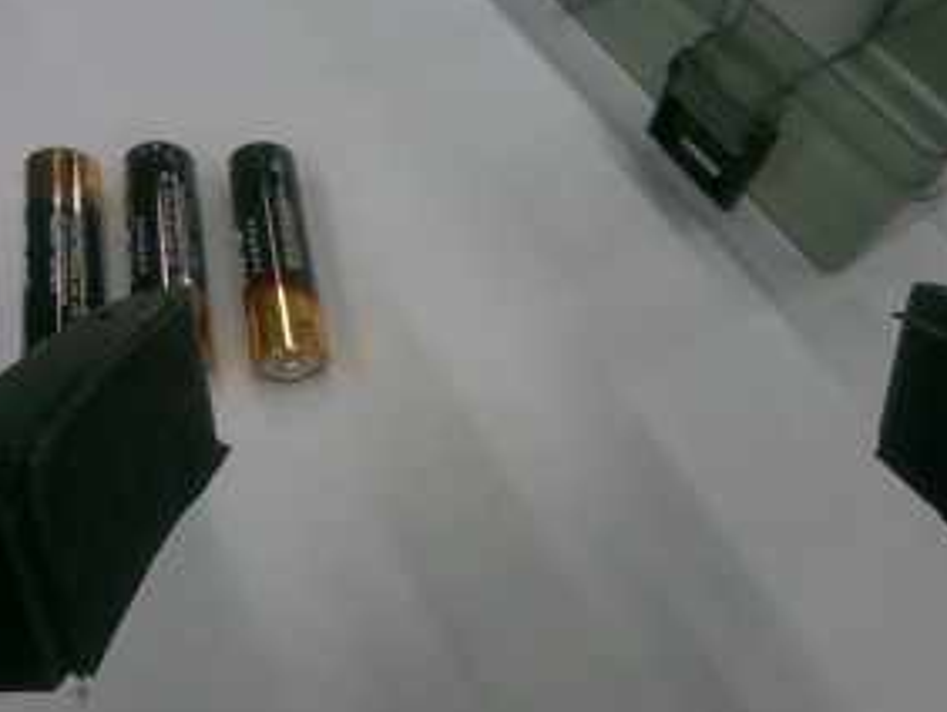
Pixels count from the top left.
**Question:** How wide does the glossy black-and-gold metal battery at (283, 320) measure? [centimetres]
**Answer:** It measures about 1.3 centimetres.

